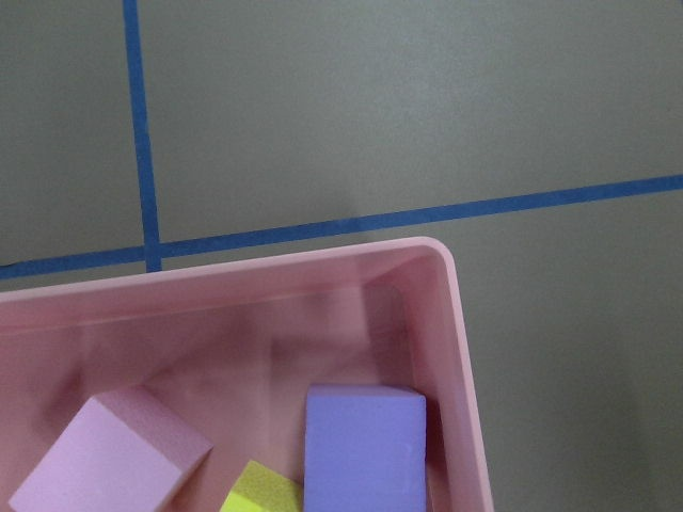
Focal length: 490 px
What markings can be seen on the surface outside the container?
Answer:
Blue lines that look like tape run across the surface and cross each other.
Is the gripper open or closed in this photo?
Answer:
Can't tell; no gripper is visible.
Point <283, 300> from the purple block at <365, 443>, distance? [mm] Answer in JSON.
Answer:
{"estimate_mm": 111}
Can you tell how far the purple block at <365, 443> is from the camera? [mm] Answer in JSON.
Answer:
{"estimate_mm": 243}
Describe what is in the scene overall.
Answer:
A pink open container sits on a flat grey surface, with only part of it in view. Inside are a pinkish-lilac block, a bluish-purple block and part of a yellow block.
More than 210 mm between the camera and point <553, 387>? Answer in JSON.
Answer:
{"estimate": true}
